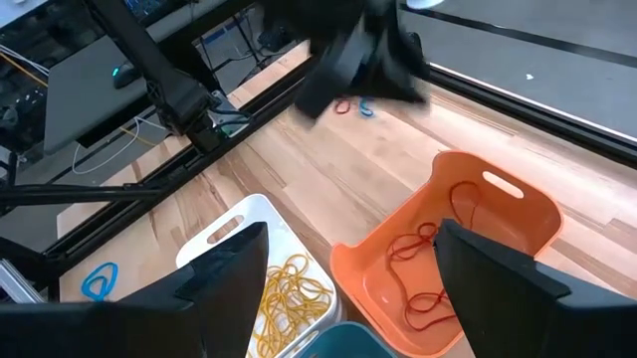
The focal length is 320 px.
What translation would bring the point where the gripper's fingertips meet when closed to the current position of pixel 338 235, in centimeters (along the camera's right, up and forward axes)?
(0.8, -5.8, 33.7)

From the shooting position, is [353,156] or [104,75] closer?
[353,156]

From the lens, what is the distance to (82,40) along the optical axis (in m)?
2.799

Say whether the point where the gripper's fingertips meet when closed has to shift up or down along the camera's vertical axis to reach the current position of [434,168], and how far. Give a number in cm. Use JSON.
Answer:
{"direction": "up", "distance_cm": 3.1}

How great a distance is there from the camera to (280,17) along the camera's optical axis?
0.751 ft

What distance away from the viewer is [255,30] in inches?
112.30

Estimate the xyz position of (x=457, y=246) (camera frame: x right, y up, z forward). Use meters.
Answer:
(0.037, -0.019, 0.090)

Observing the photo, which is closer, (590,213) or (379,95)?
(379,95)

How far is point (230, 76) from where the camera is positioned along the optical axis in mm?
2558

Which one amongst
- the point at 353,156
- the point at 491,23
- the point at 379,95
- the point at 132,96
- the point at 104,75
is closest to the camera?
the point at 379,95

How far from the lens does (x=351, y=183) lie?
0.494 m

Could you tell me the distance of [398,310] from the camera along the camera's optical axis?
0.360 metres

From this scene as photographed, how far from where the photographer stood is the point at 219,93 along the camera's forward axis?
29.32 inches

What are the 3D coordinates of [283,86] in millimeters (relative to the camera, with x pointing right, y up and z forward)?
(-91, 199, 690)

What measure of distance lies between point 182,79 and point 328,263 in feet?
1.203

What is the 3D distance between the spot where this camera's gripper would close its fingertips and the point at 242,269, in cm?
4.3

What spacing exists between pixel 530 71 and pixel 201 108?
5.775 feet

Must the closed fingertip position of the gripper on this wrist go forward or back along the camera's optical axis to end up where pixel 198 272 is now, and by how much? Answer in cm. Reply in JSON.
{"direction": "back", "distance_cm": 4.0}

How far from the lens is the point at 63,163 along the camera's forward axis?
2619 millimetres

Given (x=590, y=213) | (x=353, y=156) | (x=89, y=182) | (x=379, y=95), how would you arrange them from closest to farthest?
(x=379, y=95) < (x=590, y=213) < (x=353, y=156) < (x=89, y=182)

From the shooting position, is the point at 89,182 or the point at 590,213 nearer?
the point at 590,213

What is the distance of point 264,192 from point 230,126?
183 millimetres

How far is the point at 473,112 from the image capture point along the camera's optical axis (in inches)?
19.70

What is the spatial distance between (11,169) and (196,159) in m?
2.977

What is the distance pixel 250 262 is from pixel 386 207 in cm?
37.8

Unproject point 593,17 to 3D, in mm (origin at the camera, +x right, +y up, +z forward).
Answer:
(1490, 902, 1788)

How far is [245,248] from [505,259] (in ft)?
0.209
